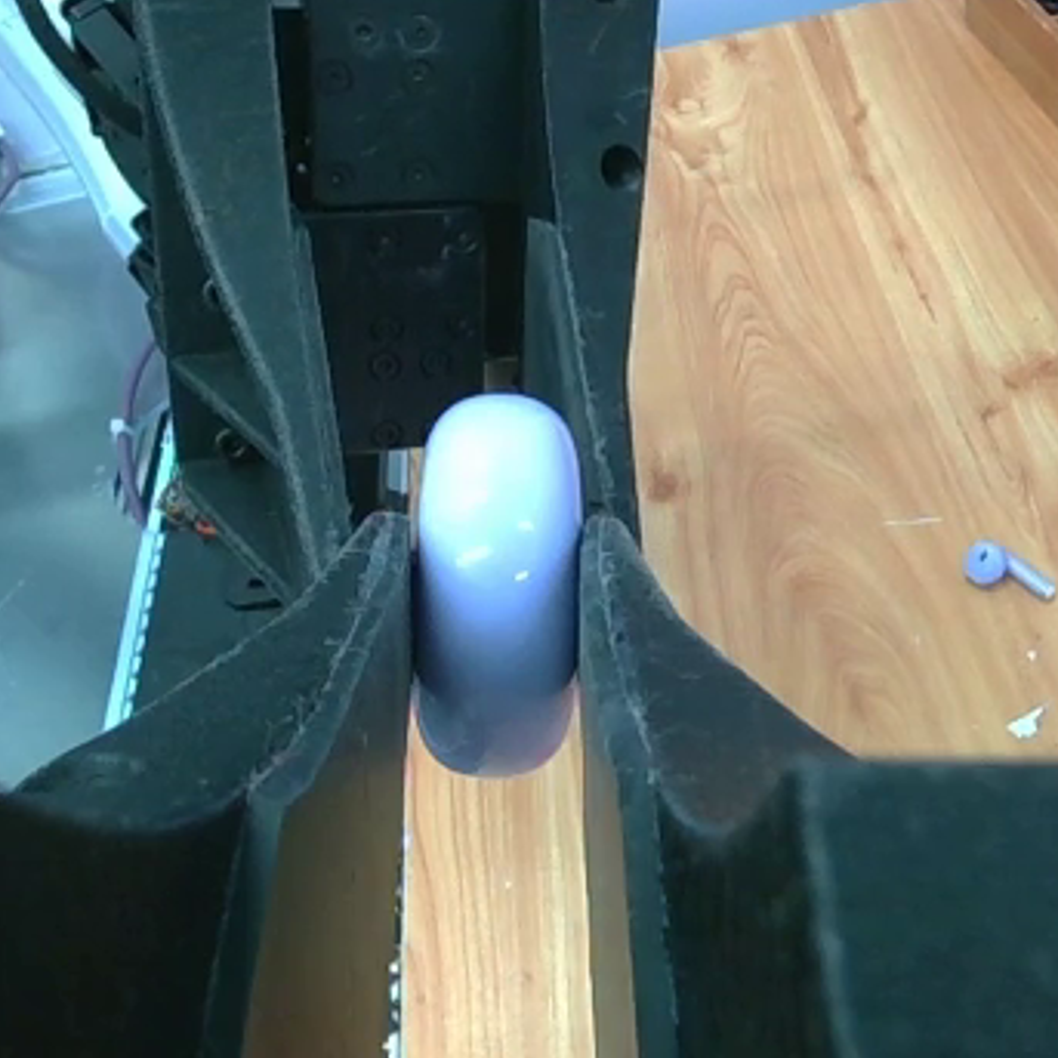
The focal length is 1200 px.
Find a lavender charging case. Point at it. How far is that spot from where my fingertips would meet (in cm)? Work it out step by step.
Where the fingertips would meet: at (500, 548), depth ≈ 14.9 cm
Lavender charging case: at (501, 566), depth ≈ 13.5 cm
Forward = object depth - fingertip depth = 13.5 - 14.9 = -1.4 cm
Right of the fingertips ≈ 0.1 cm
Down from the fingertips ≈ 0.0 cm
Total distance = √(forward² + right² + down²) = √((-1.4)² + 0.1² + 0.0²) = 1.4 cm
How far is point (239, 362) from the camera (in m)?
0.215
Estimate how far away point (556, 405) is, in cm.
19.0
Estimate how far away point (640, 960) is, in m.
0.067
